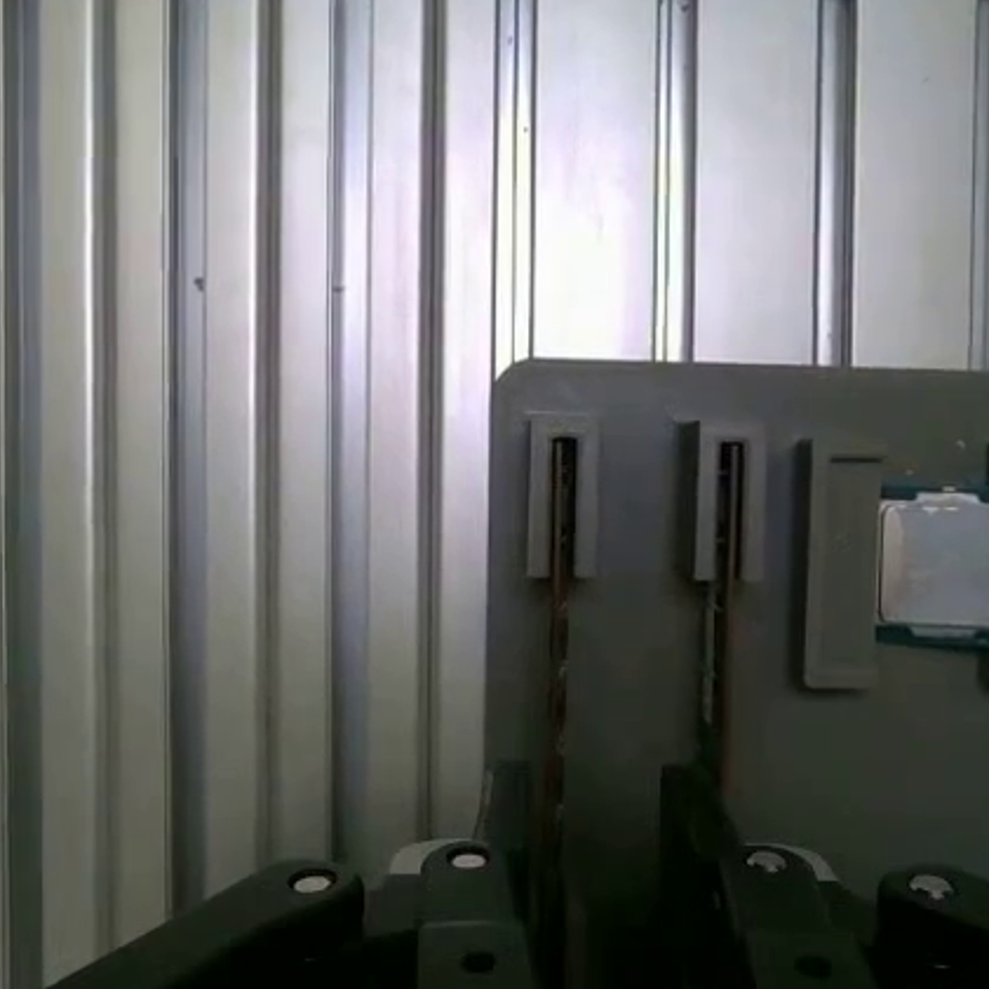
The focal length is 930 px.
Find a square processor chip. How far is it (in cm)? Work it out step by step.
Pixel: (957, 543)
Edge pixels: (953, 644), (957, 489)
Size in pixels = sqrt((957 - 953)^2 + (644 - 489)^2) = 155 px
Actual size ≈ 3.6 cm
Distance = focal length * actual size / size in pixels = 930 * 3.6 / 155 = 21.6 cm
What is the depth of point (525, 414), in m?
0.219
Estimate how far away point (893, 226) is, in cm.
22.7
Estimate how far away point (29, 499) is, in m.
0.226
